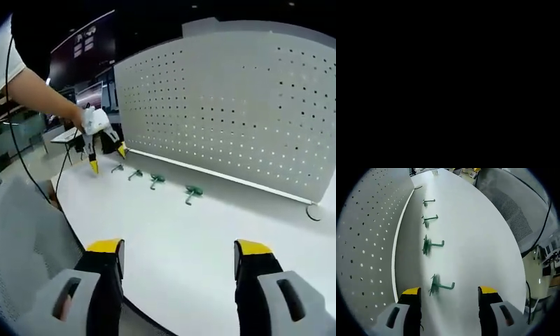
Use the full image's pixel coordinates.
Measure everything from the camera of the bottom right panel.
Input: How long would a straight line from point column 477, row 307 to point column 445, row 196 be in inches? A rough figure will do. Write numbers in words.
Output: Fourteen inches.
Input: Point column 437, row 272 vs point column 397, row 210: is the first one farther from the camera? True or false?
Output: False.
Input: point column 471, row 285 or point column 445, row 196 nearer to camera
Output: Point column 471, row 285.
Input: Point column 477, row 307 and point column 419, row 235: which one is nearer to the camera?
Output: Point column 477, row 307.
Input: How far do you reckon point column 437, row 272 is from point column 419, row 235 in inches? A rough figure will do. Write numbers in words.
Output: Four inches.
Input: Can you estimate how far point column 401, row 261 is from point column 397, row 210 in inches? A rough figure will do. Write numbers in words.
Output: Seven inches.
